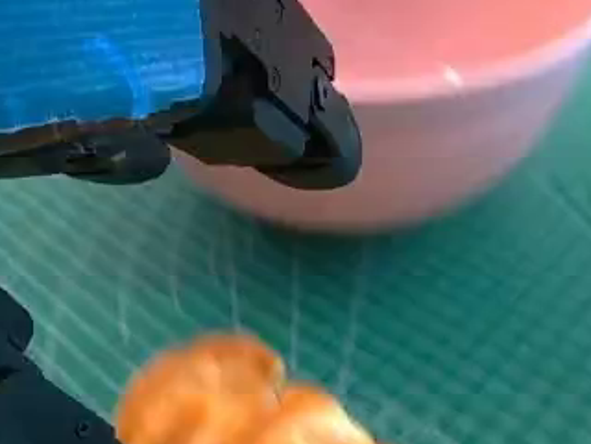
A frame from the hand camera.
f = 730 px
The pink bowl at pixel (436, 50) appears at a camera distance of 0.369 meters.
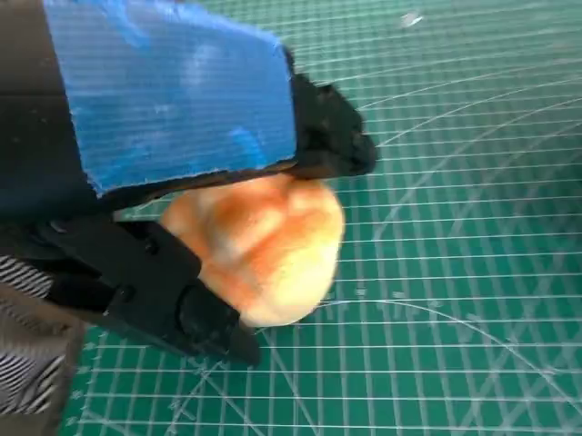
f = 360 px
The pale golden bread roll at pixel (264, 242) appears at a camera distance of 0.123 meters.
